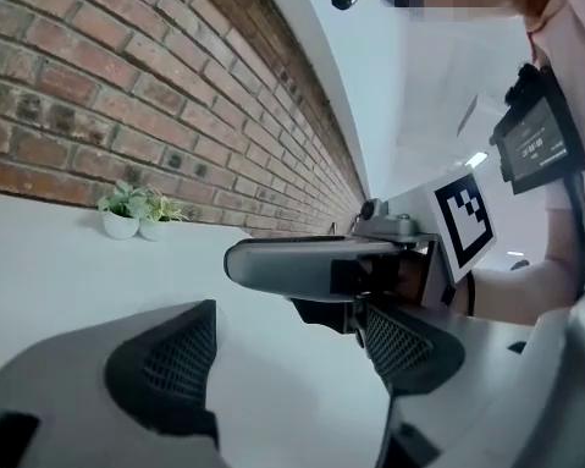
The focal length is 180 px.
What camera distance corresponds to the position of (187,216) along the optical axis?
18.54 inches

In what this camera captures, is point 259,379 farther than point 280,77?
No

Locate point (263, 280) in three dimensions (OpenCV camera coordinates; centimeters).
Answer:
(-1.9, 3.0, 11.9)

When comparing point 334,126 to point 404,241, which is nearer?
point 404,241

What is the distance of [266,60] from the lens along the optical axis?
41.5 cm

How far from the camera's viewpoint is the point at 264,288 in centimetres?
12.0

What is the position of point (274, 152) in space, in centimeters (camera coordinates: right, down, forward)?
(-7.0, -31.0, 65.3)

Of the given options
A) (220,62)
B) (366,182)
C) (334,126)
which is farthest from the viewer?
(366,182)

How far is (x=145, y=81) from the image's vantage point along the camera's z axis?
22.7 cm

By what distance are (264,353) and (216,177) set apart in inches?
18.09

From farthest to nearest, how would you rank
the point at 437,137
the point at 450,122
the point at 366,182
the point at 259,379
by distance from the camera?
the point at 437,137
the point at 450,122
the point at 366,182
the point at 259,379

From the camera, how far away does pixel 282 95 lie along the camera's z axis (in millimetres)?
544

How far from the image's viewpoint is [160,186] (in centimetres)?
36.9

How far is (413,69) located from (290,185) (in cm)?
276.5

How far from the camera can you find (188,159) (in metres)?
0.40

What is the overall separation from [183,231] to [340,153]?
45.60 inches

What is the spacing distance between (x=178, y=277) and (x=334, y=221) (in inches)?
66.90

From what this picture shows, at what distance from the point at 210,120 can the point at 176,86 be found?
0.398ft

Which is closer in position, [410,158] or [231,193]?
[231,193]

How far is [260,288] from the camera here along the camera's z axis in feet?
0.40

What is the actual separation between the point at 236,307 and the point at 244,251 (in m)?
0.19

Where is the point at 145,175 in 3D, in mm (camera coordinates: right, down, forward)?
(-323, -120, 328)

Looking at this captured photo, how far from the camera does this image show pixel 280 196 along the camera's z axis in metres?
0.82
